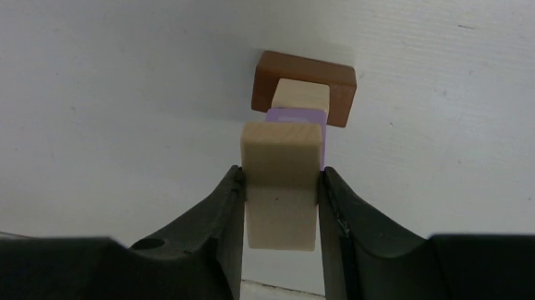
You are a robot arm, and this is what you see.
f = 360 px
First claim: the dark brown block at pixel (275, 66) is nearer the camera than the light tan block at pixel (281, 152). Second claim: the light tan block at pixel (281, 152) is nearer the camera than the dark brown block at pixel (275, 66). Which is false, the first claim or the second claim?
The first claim.

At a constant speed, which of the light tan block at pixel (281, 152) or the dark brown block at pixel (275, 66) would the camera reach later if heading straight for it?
The dark brown block.

